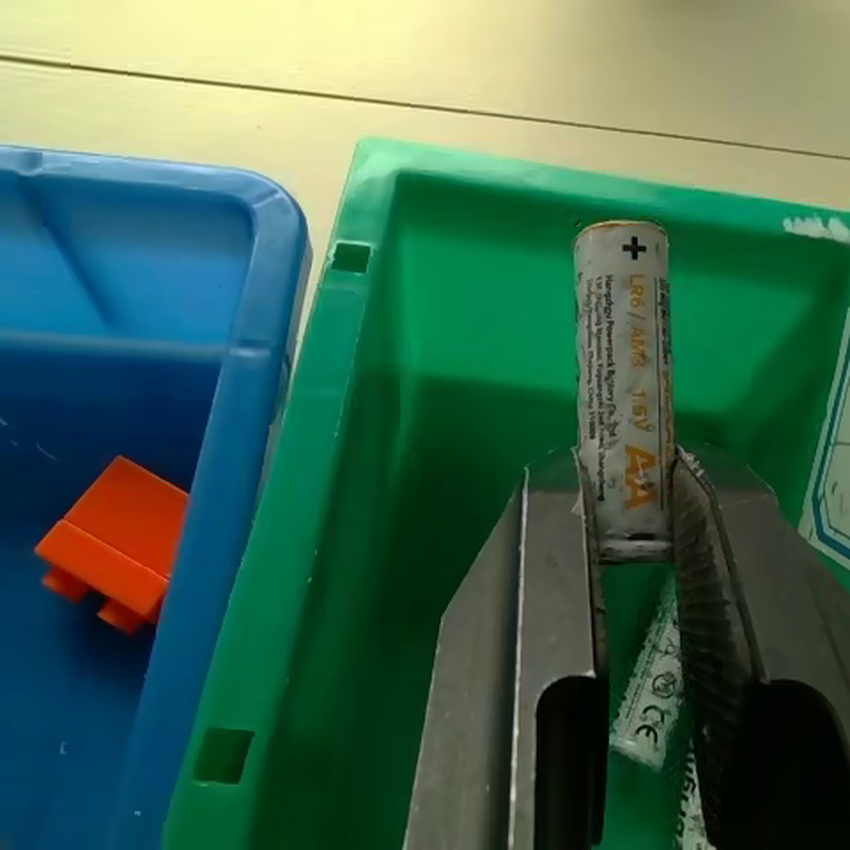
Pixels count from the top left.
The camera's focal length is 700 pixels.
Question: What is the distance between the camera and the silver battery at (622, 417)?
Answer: The depth is 9.4 cm.

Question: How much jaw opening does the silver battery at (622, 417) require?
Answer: Approximately 1.3 cm.

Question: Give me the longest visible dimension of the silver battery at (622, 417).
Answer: close to 4.8 cm

